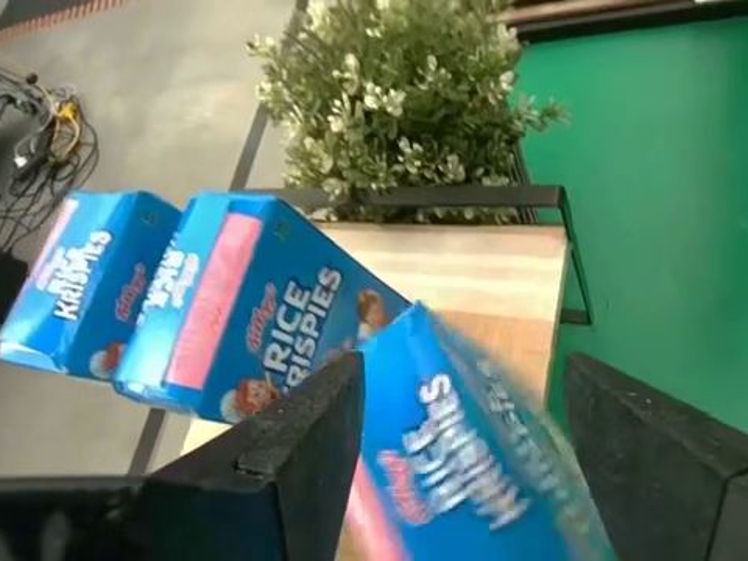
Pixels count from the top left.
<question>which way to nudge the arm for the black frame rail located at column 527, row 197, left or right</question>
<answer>Right</answer>
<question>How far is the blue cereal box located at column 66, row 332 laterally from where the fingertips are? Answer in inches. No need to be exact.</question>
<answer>Left 5in</answer>
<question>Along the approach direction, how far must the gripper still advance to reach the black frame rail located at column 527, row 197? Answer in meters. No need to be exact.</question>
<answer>Roughly 0.14m</answer>
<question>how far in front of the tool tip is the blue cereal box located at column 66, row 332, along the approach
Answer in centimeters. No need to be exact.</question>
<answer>Roughly 6cm</answer>
